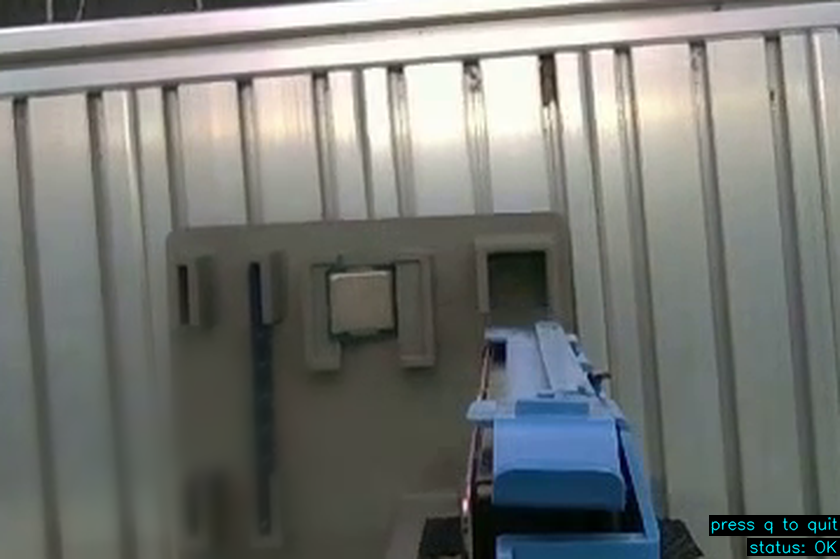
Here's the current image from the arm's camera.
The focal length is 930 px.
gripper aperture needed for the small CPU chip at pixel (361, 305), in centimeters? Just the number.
3.3
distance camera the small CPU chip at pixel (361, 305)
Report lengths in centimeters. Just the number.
47.0
